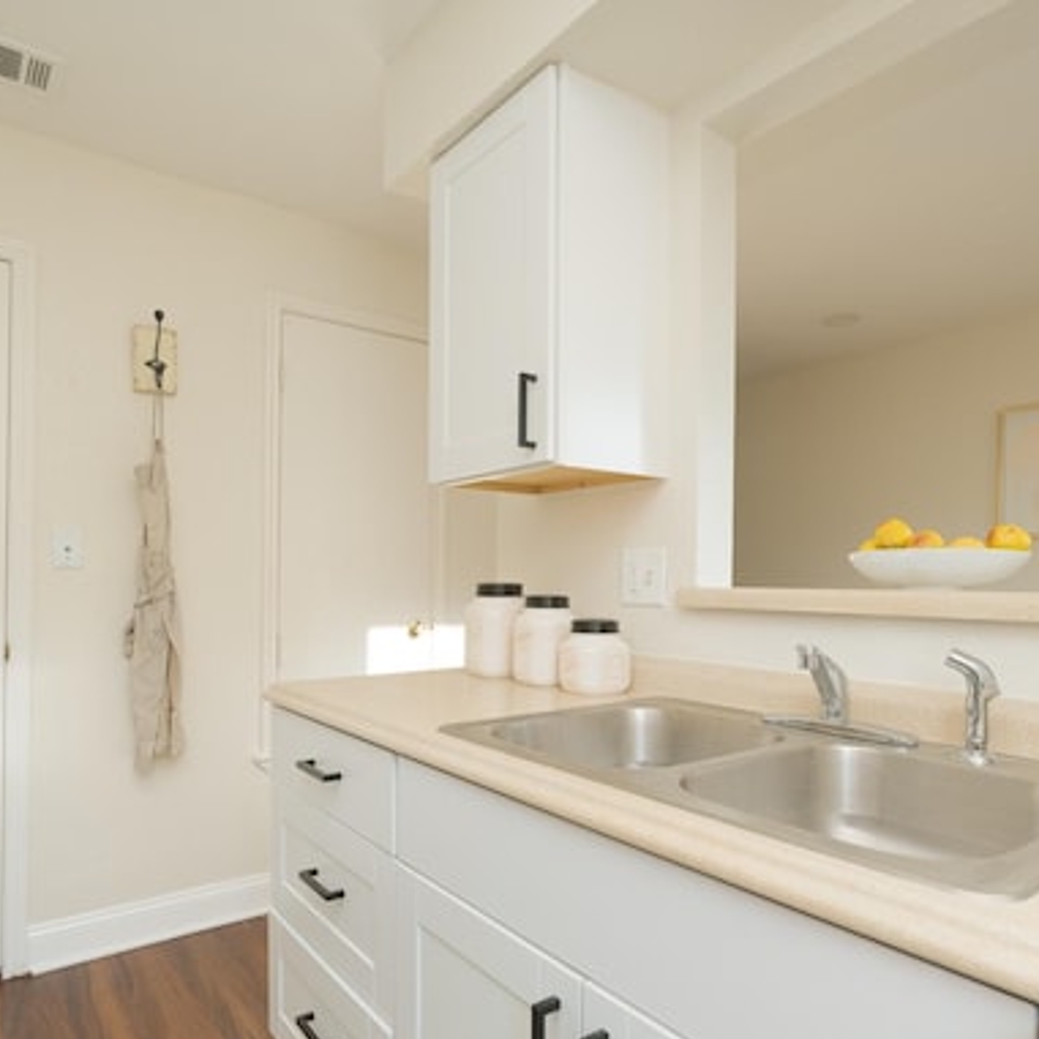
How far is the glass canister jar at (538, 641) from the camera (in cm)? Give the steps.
Endpoints: (549, 594), (529, 686)
True span ~ 20.6 cm
Apparent span = sqrt((549 - 529)**2 + (686 - 594)**2) = 94 px
Focal length ~ 740 px
Distance = focal length * true span / apparent span = 740 * 20.6 / 94 = 162.2 cm
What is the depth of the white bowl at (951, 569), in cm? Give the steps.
Endpoints: (848, 563), (1029, 563)
True span ~ 29.4 cm
Apparent span = 1029 - 848 = 181 px
Distance = focal length * true span / apparent span = 740 * 29.4 / 181 = 120.2 cm
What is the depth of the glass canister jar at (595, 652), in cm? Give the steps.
Endpoints: (595, 617), (595, 696)
True span ~ 16.2 cm
Apparent span = 696 - 617 = 79 px
Distance = focal length * true span / apparent span = 740 * 16.2 / 79 = 151.7 cm
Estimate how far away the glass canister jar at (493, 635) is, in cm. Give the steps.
Endpoints: (499, 581), (482, 676)
True span ~ 23.1 cm
Apparent span = sqrt((499 - 482)**2 + (676 - 581)**2) = 97 px
Distance = focal length * true span / apparent span = 740 * 23.1 / 97 = 176.2 cm
